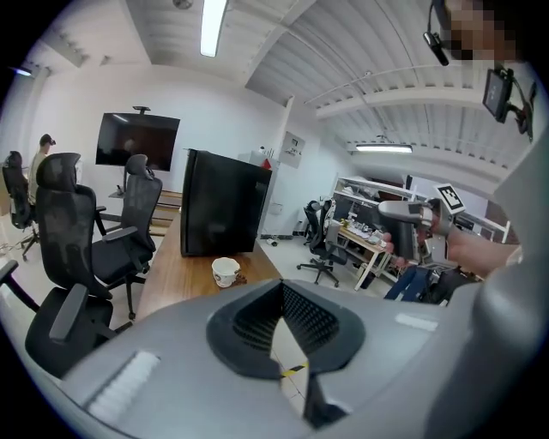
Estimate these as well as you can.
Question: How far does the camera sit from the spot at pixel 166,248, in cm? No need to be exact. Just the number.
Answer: 53

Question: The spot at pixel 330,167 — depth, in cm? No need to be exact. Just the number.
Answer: 310

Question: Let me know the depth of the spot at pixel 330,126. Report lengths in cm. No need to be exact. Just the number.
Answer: 262

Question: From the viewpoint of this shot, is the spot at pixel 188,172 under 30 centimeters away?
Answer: no

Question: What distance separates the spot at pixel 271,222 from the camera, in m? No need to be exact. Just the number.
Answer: 2.58

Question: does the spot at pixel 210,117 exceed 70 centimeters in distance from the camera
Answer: yes

